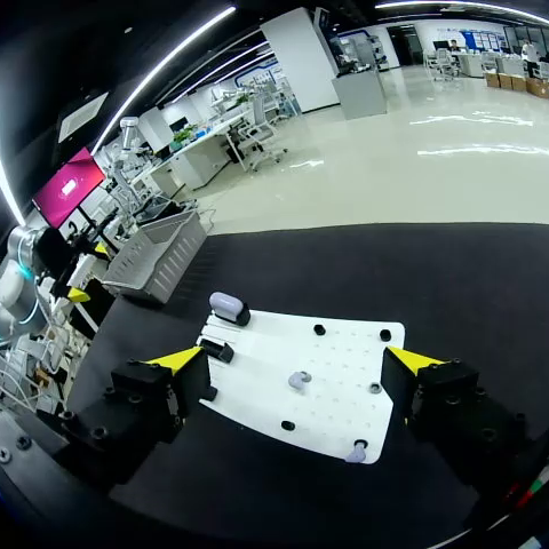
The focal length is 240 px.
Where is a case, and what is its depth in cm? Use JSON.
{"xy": [227, 304], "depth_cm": 30.9}
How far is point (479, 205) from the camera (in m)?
1.251
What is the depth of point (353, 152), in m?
2.397
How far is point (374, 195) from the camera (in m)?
1.749
